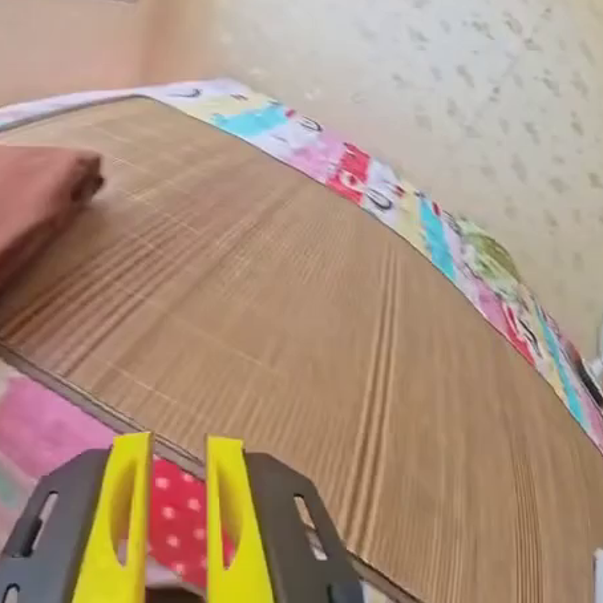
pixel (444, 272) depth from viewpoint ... 1.277 meters
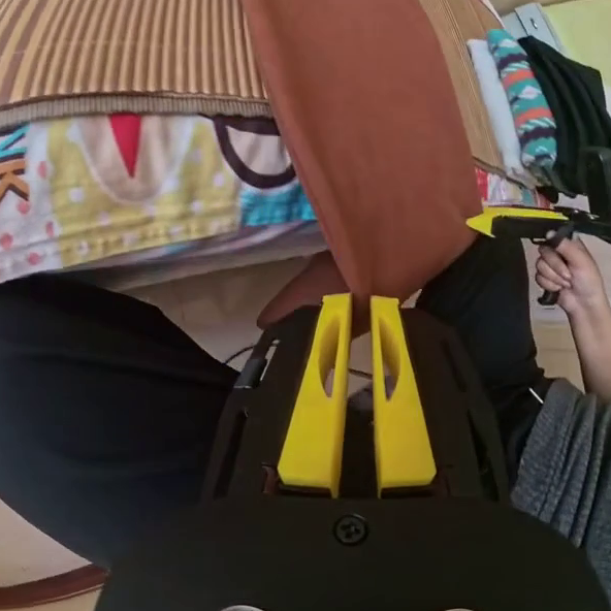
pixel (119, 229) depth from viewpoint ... 0.208 meters
